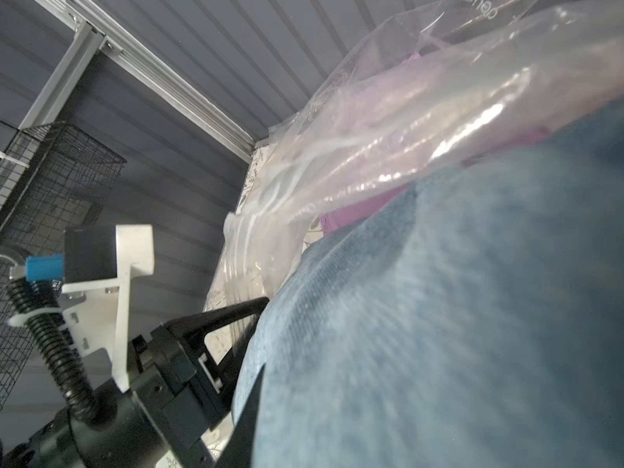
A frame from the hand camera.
Operator: What is the distance between the camera and point column 238, row 151 (mm)?
Robot: From where the picture was taken, point column 238, row 151 is about 693 mm away.
Operator: quick q: point column 71, row 373 farther from cam than point column 204, row 173? Write 1 for yes and 0 for no.
Robot: 0
Operator: Distance of point column 98, row 340 from the lens (mm)?
Robot: The camera depth at point column 98, row 340 is 147 mm.
Operator: Say how far point column 97, row 243 is from point column 71, row 373. Measure in mm.
Robot: distance from point column 97, row 243 to point column 71, row 373 is roughly 61 mm
